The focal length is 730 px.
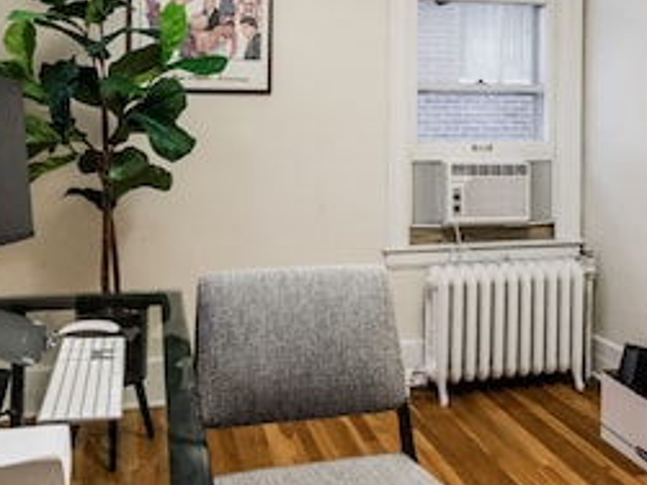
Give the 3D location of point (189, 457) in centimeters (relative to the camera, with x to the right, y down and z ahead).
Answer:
(-18, 29, 106)

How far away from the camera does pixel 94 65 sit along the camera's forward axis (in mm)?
3063

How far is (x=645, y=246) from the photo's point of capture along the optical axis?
322 centimetres

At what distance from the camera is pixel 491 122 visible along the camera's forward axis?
361cm

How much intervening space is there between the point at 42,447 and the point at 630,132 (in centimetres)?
297

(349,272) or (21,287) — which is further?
(21,287)

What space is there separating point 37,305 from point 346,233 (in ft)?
5.99

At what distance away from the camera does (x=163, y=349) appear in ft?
5.05

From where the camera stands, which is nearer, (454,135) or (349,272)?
(349,272)

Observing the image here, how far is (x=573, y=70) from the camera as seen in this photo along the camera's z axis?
3540 millimetres

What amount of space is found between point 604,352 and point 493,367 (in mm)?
577

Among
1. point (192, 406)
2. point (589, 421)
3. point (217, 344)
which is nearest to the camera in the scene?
point (192, 406)

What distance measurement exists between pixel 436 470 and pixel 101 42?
1986 millimetres

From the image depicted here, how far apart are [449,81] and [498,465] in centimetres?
177

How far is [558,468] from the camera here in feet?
9.02

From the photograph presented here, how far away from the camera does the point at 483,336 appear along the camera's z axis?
11.2 ft

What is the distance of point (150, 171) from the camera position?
2.87 m

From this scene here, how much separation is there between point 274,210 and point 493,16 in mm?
1468

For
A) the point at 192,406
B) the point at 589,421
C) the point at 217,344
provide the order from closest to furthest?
1. the point at 192,406
2. the point at 217,344
3. the point at 589,421

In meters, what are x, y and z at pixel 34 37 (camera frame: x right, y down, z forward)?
(-1.09, -0.79, 2.81)

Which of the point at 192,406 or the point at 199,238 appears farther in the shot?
the point at 199,238

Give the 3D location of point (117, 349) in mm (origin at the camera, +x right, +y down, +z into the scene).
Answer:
(-401, 203, 1526)

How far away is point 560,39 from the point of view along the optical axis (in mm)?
3530
